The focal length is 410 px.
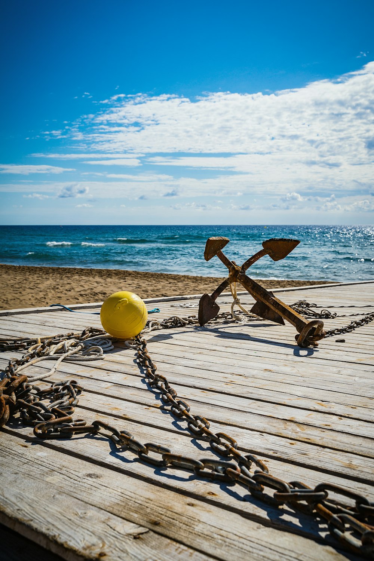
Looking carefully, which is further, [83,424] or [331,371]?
[331,371]

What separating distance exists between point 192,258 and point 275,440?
26.2 metres

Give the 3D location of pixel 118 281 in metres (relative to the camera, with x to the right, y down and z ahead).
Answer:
(-2.47, 0.03, 14.90)

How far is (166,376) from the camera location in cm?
303

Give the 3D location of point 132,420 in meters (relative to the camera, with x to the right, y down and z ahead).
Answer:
(-0.29, 0.76, 2.24)

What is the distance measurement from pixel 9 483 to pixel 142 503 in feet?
1.83

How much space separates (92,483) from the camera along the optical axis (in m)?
1.64

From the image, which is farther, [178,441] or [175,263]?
[175,263]

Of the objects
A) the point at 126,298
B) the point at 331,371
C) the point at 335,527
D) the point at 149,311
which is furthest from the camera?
the point at 149,311

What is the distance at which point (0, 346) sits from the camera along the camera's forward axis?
3773 millimetres

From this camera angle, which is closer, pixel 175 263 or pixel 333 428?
pixel 333 428

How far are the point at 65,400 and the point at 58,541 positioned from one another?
1.09m

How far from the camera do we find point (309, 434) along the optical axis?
211 cm

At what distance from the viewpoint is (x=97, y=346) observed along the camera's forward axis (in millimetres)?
3568

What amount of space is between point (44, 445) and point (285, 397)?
4.80 ft

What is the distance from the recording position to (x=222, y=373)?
3102 mm

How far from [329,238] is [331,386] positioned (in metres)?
56.9

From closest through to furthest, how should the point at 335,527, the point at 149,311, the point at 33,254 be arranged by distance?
the point at 335,527 → the point at 149,311 → the point at 33,254

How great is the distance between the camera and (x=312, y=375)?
3.07 meters

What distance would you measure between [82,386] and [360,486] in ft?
5.95

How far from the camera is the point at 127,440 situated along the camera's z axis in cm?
187

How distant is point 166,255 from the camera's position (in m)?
30.2

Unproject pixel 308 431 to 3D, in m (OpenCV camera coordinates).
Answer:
(0.63, 0.78, 2.13)
